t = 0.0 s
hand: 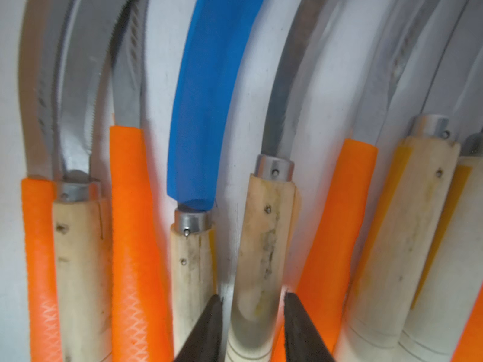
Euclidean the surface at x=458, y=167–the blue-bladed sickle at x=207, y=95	10 cm
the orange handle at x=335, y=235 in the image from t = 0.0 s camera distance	9 cm
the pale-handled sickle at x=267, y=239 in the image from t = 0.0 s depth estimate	8 cm
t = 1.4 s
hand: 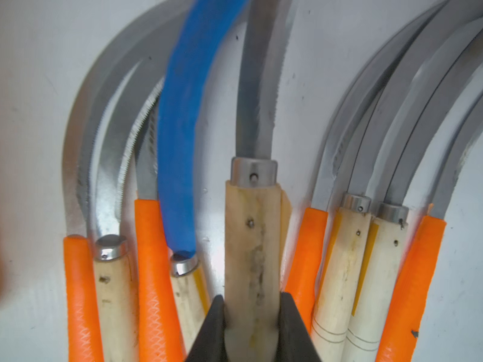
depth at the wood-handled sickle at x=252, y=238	6 cm
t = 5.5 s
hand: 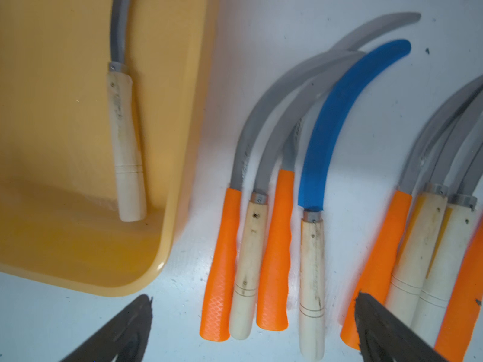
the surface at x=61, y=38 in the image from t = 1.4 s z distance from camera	10 cm
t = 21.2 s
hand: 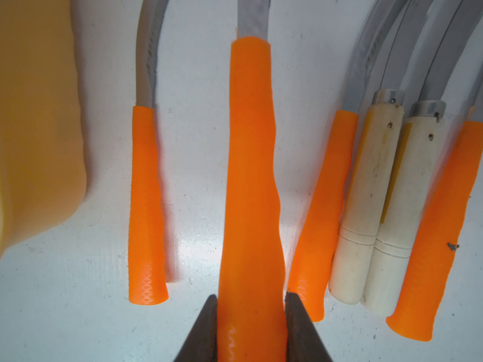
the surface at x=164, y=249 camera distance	17 cm
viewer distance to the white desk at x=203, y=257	17 cm
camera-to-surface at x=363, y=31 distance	13 cm
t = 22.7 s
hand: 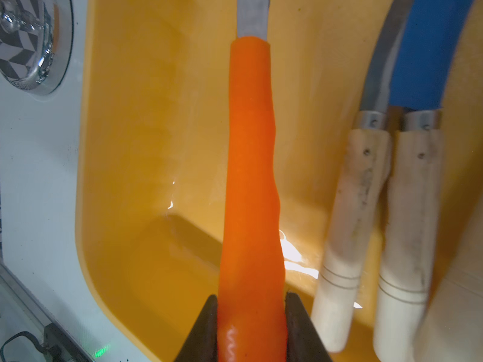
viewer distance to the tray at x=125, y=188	15 cm
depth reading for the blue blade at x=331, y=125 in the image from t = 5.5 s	18 cm
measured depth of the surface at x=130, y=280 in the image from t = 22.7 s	15 cm
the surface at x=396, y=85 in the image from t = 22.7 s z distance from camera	11 cm
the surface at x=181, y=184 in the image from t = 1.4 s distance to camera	11 cm
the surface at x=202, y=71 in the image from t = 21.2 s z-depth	14 cm
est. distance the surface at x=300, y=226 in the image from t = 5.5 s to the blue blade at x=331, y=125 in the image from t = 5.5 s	9 cm
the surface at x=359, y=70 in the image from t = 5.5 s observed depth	18 cm
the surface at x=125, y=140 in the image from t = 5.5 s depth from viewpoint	18 cm
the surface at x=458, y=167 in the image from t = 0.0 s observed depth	8 cm
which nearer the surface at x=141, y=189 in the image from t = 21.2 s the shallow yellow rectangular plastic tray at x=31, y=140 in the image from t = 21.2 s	The shallow yellow rectangular plastic tray at x=31, y=140 in the image from t = 21.2 s
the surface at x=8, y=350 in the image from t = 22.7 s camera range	38 cm
